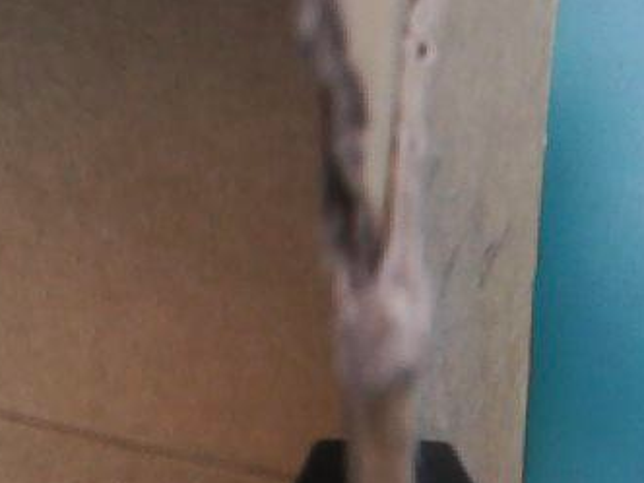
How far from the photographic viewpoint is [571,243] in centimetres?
23.3

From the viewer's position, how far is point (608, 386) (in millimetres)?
229

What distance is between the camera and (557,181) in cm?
23.4

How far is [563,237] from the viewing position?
0.765 feet

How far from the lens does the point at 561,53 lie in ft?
0.768

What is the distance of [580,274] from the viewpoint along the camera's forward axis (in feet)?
0.760

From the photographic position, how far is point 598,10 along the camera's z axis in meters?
0.231
